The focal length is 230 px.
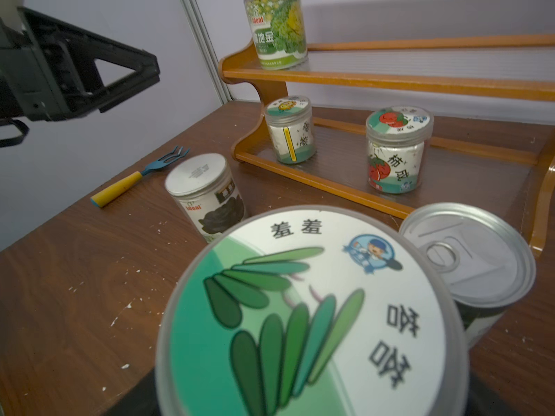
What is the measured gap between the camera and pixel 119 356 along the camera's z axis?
0.292 metres

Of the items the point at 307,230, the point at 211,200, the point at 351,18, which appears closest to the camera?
the point at 307,230

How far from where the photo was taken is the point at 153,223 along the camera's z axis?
454 mm

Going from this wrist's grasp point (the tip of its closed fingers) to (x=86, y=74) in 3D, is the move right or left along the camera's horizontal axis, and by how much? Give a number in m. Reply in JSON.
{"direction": "left", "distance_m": 0.171}

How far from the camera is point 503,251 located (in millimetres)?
130

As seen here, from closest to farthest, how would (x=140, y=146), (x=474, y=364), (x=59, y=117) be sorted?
(x=474, y=364) → (x=59, y=117) → (x=140, y=146)

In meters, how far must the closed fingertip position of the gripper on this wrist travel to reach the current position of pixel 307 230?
0.043

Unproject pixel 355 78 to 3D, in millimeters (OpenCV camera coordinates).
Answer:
(92, -141, 267)

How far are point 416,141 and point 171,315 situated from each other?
30.8 cm

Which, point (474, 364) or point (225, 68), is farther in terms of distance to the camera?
point (225, 68)

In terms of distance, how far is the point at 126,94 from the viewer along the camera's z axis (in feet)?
0.778

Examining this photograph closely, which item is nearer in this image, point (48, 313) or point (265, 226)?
point (265, 226)

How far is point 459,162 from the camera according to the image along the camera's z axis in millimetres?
343

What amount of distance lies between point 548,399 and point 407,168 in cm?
23.7

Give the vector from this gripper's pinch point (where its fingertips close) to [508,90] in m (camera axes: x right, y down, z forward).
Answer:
(0.184, -0.144, 0.084)

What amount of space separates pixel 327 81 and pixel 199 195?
0.212m

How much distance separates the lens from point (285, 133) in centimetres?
39.8

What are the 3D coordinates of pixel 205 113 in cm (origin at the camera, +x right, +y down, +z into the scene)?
(-24.5, -30.9, 84.2)

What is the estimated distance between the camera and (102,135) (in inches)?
25.40

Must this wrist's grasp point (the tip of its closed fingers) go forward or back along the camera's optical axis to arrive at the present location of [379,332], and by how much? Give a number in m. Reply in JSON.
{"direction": "back", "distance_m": 0.033}

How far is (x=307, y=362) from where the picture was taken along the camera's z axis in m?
0.057

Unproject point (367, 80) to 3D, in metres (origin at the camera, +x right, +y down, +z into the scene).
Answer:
(0.103, -0.136, 0.258)

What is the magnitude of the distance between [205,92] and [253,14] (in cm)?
54.9

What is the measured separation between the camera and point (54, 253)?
47.4 cm

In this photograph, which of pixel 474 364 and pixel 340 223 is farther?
pixel 474 364

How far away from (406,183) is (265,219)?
11.10 inches

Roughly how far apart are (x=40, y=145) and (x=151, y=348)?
545mm
